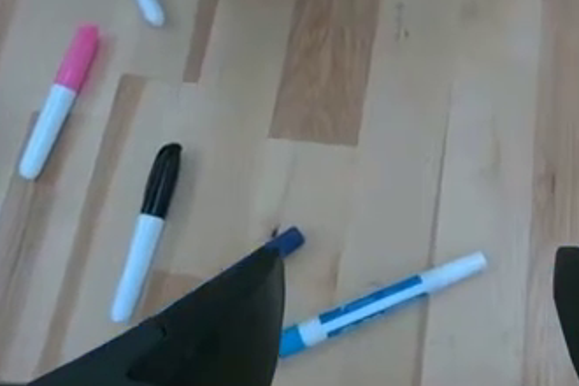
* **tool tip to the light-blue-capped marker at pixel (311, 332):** 0.155 metres
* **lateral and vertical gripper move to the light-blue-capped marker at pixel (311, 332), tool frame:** left: 0.034 metres / down: 0.100 metres
